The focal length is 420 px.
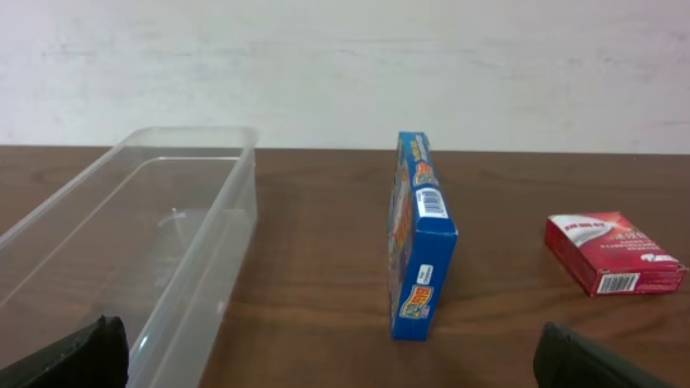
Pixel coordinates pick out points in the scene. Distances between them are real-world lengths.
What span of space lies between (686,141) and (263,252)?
0.607 meters

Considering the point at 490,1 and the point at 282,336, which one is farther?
the point at 490,1

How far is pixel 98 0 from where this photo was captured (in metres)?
0.536

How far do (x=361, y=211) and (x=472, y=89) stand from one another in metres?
0.244

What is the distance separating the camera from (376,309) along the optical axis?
0.338 metres

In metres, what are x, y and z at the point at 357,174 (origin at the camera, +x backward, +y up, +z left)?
(-0.554, 0.026, -0.016)

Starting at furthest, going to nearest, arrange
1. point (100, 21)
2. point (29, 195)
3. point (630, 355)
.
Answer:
point (100, 21), point (29, 195), point (630, 355)

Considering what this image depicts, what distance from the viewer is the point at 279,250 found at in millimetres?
407

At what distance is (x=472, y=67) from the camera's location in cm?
55.6

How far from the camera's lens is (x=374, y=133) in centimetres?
60.9

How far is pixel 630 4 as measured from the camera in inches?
20.23

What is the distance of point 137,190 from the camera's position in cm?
40.7

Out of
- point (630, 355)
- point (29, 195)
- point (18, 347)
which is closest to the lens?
point (18, 347)

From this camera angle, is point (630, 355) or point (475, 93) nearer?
point (630, 355)

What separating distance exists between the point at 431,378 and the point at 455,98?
0.403 metres

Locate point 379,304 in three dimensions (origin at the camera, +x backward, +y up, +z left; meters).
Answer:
(-0.344, -0.092, -0.028)

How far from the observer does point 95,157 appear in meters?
0.599

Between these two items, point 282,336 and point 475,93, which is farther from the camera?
point 475,93

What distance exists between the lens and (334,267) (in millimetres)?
386

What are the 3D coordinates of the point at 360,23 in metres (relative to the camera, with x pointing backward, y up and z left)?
(-0.535, 0.218, -0.019)

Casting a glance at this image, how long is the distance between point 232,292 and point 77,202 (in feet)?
0.472

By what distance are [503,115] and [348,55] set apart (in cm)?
23.1

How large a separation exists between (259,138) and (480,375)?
45.4 cm
